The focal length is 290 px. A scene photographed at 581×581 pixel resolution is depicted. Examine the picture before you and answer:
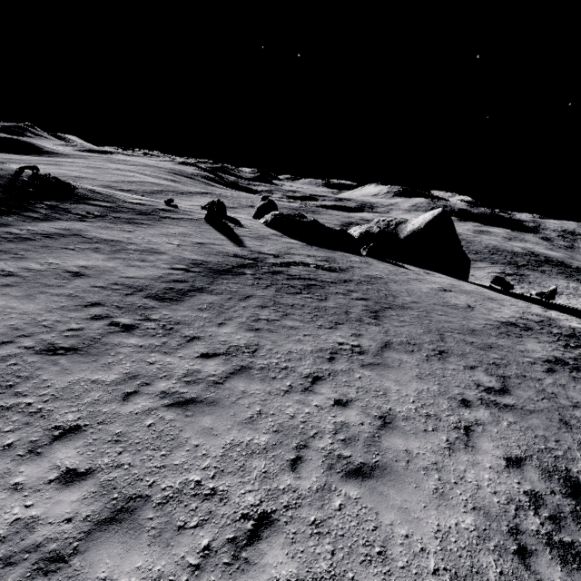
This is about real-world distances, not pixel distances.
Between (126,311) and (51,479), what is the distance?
20.3 ft

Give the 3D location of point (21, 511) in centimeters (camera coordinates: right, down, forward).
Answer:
(-406, 334, 438)

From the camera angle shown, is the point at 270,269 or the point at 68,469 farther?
the point at 270,269

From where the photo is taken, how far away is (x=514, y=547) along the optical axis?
16.6 ft

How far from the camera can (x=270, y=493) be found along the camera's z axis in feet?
17.2

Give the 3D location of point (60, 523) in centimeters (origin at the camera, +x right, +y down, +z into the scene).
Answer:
(-343, 347, 432)

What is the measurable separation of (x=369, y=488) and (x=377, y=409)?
235cm

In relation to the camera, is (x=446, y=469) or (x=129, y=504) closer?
(x=129, y=504)

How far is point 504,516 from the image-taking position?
5570mm

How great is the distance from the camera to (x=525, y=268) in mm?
60375

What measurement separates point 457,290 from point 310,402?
1716 cm

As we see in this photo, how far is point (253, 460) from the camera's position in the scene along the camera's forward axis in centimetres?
579

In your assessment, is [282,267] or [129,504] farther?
[282,267]

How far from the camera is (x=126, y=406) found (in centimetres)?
652

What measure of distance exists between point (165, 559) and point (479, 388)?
9.63m

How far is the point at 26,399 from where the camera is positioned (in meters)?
6.25

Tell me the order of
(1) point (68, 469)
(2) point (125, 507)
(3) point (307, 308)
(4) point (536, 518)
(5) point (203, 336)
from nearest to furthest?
(2) point (125, 507)
(1) point (68, 469)
(4) point (536, 518)
(5) point (203, 336)
(3) point (307, 308)

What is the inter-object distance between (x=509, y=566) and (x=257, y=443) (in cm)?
471

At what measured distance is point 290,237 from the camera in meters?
27.4

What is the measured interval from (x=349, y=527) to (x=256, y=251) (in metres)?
16.7

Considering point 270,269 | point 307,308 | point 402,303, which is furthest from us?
point 270,269

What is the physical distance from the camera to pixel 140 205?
85.0ft

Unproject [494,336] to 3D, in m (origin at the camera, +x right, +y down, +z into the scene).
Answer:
(9.51, 2.14, 13.55)
